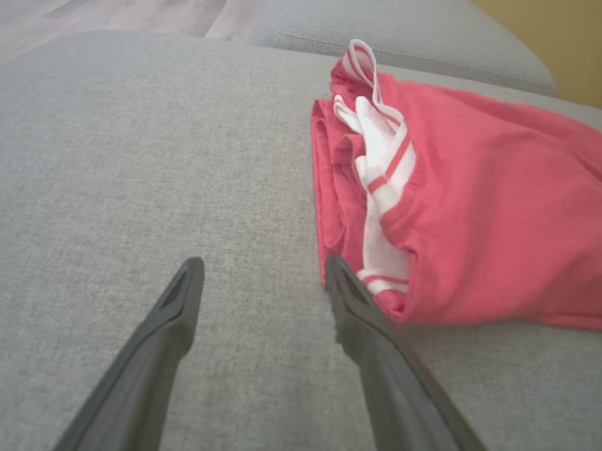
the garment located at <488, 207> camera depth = 145 millimetres
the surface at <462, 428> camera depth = 57 millimetres
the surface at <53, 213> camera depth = 138 millimetres
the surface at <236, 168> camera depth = 179 millimetres
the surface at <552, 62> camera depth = 659 millimetres
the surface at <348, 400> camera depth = 115 millimetres
